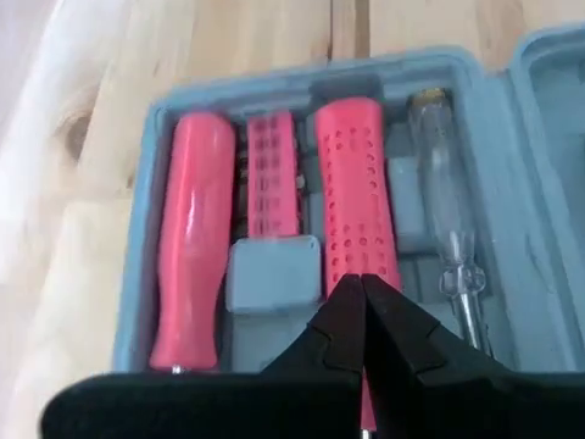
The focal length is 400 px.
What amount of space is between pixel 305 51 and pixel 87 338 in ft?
0.487

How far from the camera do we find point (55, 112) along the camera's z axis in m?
0.204

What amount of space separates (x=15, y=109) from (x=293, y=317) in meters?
0.181

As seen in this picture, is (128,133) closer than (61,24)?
Yes

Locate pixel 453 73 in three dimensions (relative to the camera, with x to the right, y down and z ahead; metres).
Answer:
(0.060, -0.054, 0.142)

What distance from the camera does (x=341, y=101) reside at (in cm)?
14.9

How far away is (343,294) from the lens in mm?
88

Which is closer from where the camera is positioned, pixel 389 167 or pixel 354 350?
pixel 354 350

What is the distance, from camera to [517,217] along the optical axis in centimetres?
12.1

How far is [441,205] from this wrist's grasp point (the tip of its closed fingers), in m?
0.045

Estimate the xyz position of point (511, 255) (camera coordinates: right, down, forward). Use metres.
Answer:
(0.066, 0.011, 0.114)

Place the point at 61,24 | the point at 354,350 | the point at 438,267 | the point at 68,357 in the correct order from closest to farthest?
the point at 354,350, the point at 438,267, the point at 68,357, the point at 61,24

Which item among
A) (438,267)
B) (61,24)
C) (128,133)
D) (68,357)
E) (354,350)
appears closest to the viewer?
(354,350)

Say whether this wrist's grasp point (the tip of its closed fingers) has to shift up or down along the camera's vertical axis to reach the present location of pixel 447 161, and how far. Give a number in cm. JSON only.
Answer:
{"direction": "up", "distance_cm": 4.1}

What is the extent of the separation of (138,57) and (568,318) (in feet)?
0.697

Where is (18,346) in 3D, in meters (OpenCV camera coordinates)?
(-0.105, 0.049, 0.162)

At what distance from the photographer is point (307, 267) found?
0.441 ft

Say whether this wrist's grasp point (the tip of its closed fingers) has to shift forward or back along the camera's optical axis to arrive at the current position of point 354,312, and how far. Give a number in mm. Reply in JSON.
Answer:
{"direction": "back", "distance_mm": 30}

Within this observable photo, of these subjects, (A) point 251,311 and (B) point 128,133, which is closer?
(A) point 251,311

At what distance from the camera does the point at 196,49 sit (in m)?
0.196

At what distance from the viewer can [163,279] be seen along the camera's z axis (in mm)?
140

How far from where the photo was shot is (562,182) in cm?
12.7

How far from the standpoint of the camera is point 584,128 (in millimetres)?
132

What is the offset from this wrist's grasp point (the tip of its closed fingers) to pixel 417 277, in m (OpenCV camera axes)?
(0.022, 0.000, 0.025)

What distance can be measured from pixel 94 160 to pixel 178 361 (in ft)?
0.347

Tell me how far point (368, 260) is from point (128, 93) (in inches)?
5.68

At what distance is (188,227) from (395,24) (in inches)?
4.92
